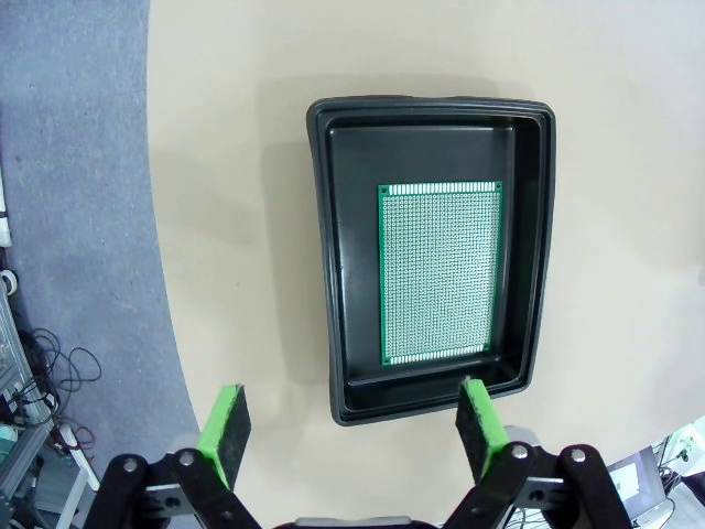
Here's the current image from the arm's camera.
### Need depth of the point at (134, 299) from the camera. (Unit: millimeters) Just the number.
1079

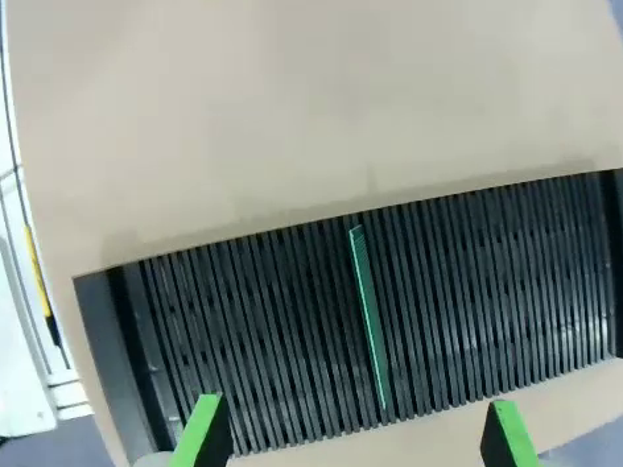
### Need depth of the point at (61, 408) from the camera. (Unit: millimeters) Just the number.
510

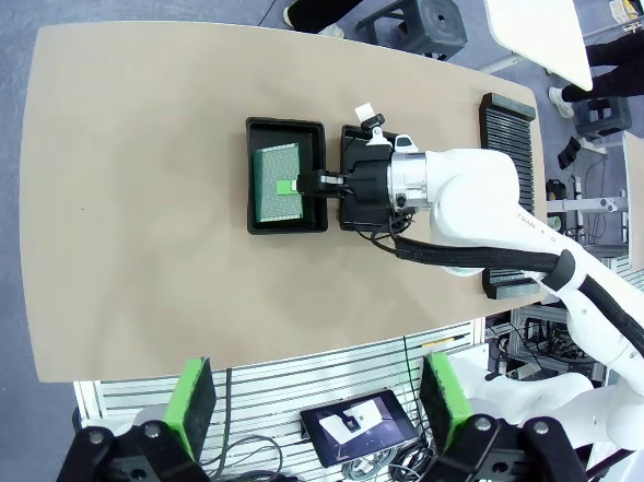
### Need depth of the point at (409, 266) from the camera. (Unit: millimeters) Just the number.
779

